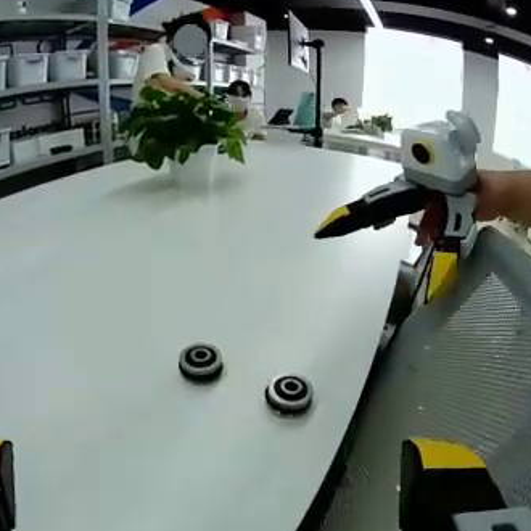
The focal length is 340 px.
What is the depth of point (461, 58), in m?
3.121
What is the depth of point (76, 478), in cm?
23.2
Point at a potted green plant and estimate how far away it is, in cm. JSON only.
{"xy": [184, 131], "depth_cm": 82.8}
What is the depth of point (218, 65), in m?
3.157
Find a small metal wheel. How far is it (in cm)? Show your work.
Pixel: (201, 366)
Endpoints: (179, 362), (222, 362)
Apparent size = 222 - 179 = 43 px
True size ≈ 4.2 cm
Distance = focal length · true size / apparent size = 340 · 4.2 / 43 = 33.2 cm
